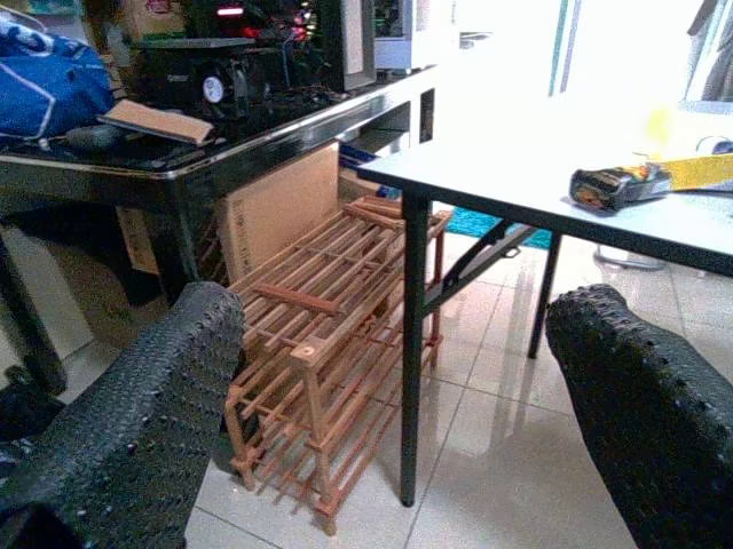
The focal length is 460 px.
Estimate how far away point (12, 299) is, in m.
1.075
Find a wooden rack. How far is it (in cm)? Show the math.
Position in the image: (341, 273)
Edges: (308, 500), (320, 226)
Size in the image = √((320 - 308)² + (500 - 226)²) = 274 px
Real size ≈ 57.1 cm
Distance from the camera = focal length × real size / size in the image = 460 × 57.1 / 274 = 95.9 cm
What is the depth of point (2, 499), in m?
0.050
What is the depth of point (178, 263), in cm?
73.8
